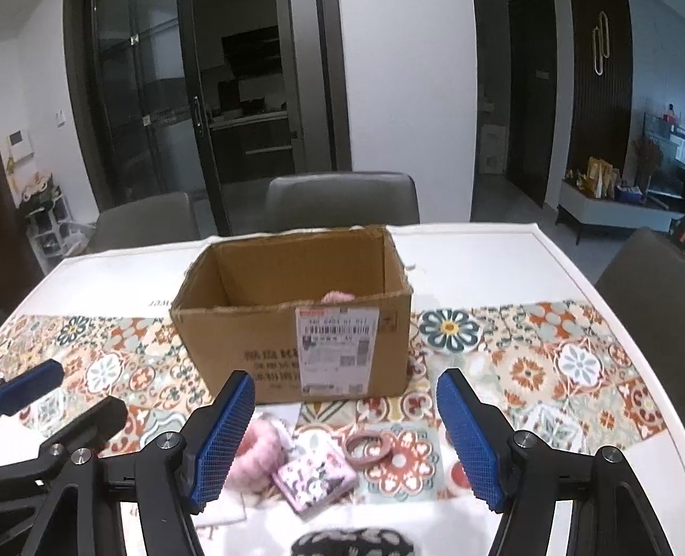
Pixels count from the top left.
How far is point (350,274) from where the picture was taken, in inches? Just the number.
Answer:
17.2
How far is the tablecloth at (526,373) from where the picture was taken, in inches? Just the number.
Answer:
14.6
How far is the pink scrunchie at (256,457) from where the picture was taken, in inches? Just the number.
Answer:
10.3
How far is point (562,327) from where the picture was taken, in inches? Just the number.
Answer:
16.8
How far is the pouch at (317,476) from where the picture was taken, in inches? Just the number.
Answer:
10.6
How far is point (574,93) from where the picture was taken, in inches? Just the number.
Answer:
67.1
